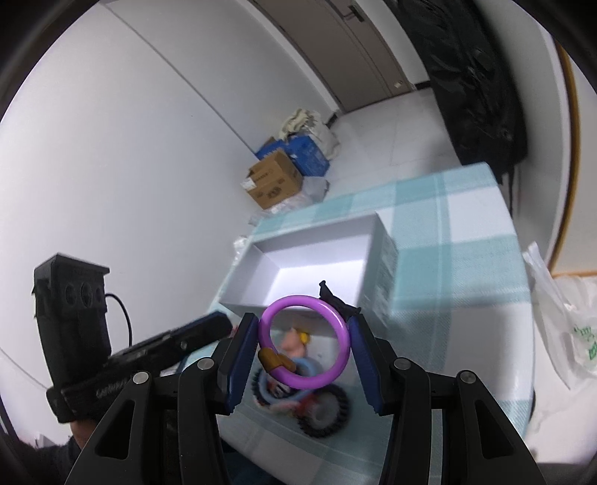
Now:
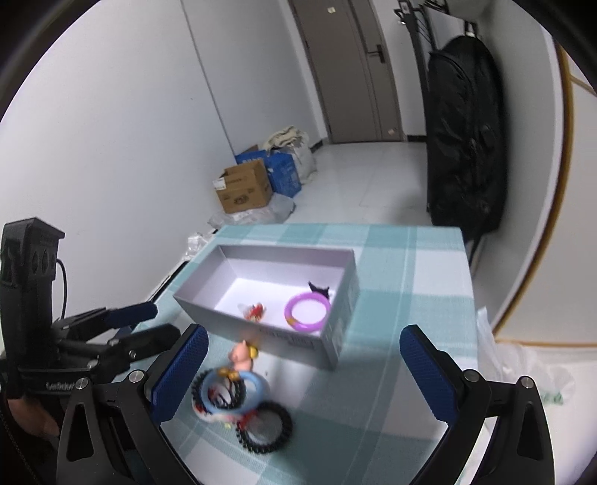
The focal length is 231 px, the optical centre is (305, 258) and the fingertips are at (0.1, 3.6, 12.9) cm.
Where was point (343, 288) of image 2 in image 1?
[375, 254]
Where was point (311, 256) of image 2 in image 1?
[340, 229]
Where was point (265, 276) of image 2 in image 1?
[304, 260]
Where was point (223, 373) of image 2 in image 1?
[278, 364]
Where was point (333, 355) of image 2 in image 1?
[379, 325]
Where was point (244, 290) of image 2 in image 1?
[288, 279]
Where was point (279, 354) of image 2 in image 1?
[330, 335]
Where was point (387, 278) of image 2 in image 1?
[423, 232]
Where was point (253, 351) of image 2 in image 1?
[304, 337]
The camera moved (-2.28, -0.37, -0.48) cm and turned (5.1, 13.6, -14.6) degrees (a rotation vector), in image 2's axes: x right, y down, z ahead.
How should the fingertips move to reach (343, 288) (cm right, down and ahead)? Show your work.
Same point in image 1: (375, 254)
Lens distortion: small
With the camera's turn undone = (375, 254) rotated by (-5.1, -13.6, 14.6) degrees = (315, 285)
Shift in x = 315 - 343 = -28 px
Pixels from centre = 315 - 305 = 10 px
Depth = (focal length * move right - pixels from centre * move ahead) / shift = (231 * (-2.28) - 10 * (-0.48)) / (-28) = (-526.68 - (-4.8)) / (-28) = -521.88 / (-28) = 18.6 cm
Right of the camera = (x - centre x) * depth / focal length = (343 - 305) * 18.6 / 231 = 3.1 cm
Down from the camera = (y - centre y) * depth / focal length = (288 - 258) * 18.6 / 231 = 2.4 cm
From the fingertips = (right, down, depth) - fingertips = (3.1, 2.4, 18.6) - (0.1, 3.6, 12.9) = (3.0, -1.2, 5.7) cm
Between the fingers? no
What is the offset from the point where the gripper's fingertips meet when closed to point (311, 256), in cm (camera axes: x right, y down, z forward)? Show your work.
Same point in image 1: (340, 229)
Lens distortion: small
With the camera's turn undone = (340, 229) rotated by (-5.1, -13.6, 14.6) degrees = (289, 252)
Shift in x = 289 - 311 = -22 px
Pixels from centre = 289 - 305 = -16 px
Depth = (focal length * move right - pixels from centre * move ahead) / shift = (231 * (-2.28) - (-16) * (-0.48)) / (-22) = (-526.68 - 7.68) / (-22) = -534.36 / (-22) = 24.3 cm
Right of the camera = (x - centre x) * depth / focal length = (311 - 305) * 24.3 / 231 = 0.6 cm
Down from the camera = (y - centre y) * depth / focal length = (256 - 258) * 24.3 / 231 = -0.2 cm
From the fingertips = (right, down, depth) - fingertips = (0.6, -0.2, 24.3) - (0.1, 3.6, 12.9) = (0.5, -3.8, 11.4) cm
Between the fingers? no
